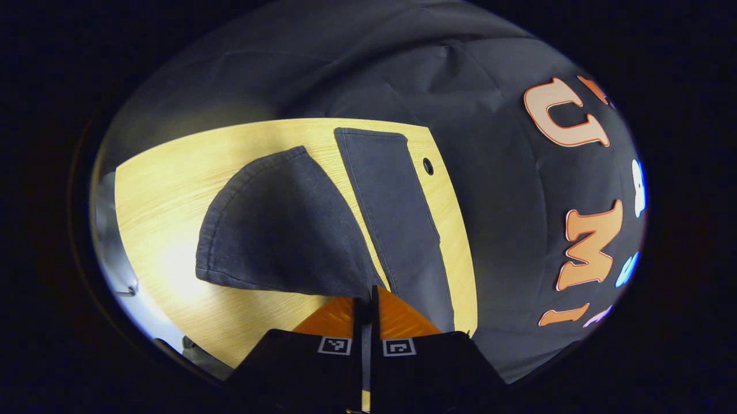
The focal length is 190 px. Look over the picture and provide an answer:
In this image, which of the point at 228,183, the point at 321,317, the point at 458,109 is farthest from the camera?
the point at 458,109

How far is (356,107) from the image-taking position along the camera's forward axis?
731 mm

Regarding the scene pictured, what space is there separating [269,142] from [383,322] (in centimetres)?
25.3

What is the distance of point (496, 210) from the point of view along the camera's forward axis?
0.589 meters

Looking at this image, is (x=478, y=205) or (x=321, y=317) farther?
(x=478, y=205)

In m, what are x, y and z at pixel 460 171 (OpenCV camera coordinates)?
(0.375, -0.182, 0.665)

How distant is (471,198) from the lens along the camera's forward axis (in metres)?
0.659

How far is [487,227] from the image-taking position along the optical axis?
2.078 ft

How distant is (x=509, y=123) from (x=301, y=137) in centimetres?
68.9

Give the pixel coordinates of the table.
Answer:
(166,190)

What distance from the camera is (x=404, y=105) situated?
694mm

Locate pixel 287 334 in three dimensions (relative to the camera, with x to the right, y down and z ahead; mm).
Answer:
(-37, 65, 60)

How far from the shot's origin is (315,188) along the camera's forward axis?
225mm

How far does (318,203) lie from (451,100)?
0.726 meters

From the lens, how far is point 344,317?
0.088 metres

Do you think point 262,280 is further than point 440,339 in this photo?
Yes

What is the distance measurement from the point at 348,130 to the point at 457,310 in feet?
2.331

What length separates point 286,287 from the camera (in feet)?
0.564

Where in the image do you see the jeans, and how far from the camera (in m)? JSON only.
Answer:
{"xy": [391, 213], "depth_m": 0.355}
